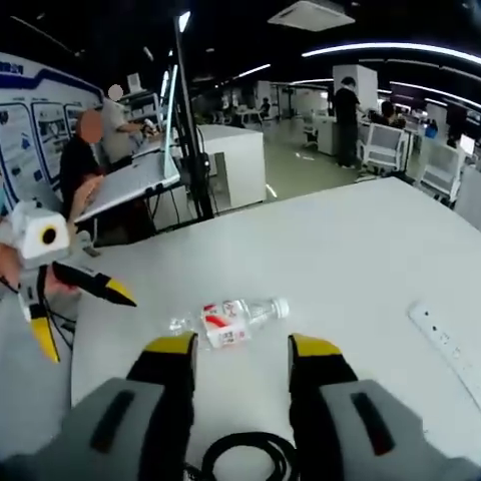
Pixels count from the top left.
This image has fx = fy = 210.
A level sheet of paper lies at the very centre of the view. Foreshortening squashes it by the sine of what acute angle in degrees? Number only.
37
